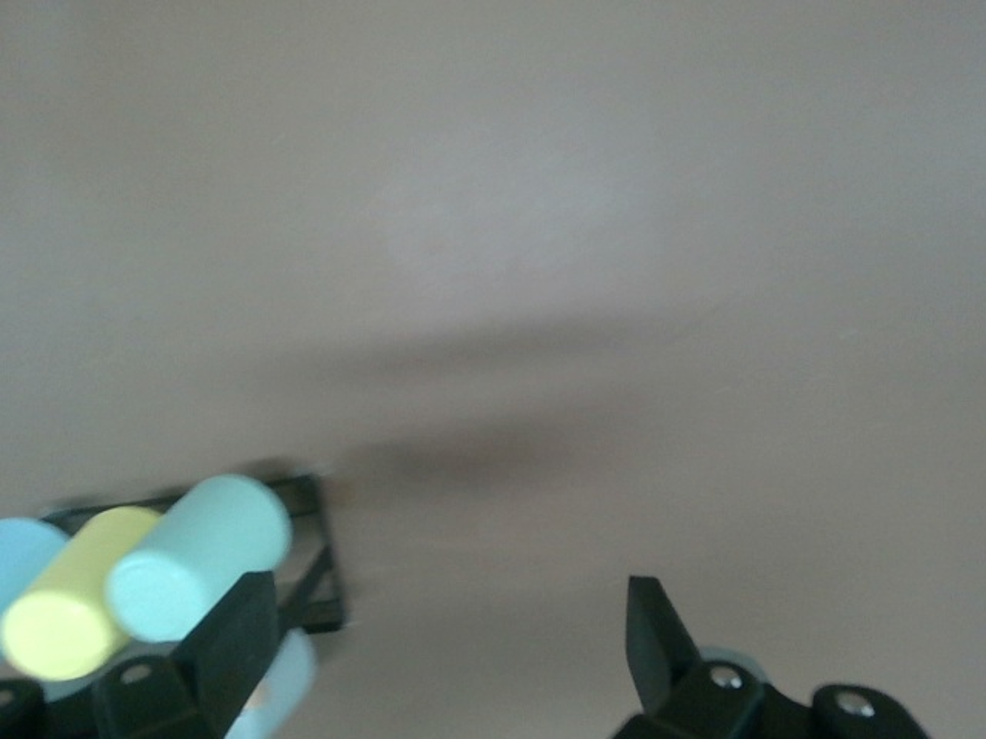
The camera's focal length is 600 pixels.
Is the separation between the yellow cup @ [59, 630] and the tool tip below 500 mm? Yep.
